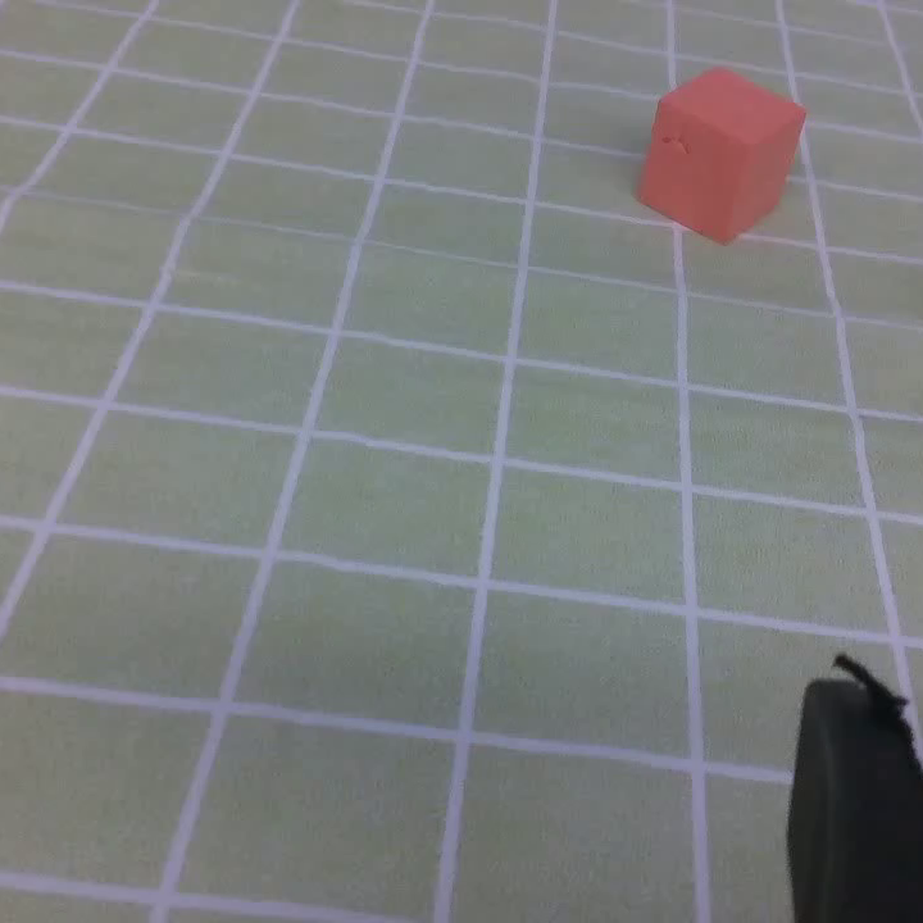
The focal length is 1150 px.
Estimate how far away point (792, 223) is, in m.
0.380
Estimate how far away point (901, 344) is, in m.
0.344
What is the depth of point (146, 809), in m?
0.209
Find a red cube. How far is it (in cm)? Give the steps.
Pixel: (724, 123)
Opposite edges: (682, 223), (752, 83)
Size in pixels = √((752 − 682)² + (223 − 83)²) = 157 px
Physical size ≈ 4.8 cm
Depth = focal length × physical size ÷ size in pixels = 1150 × 4.8 ÷ 157 = 35.2 cm
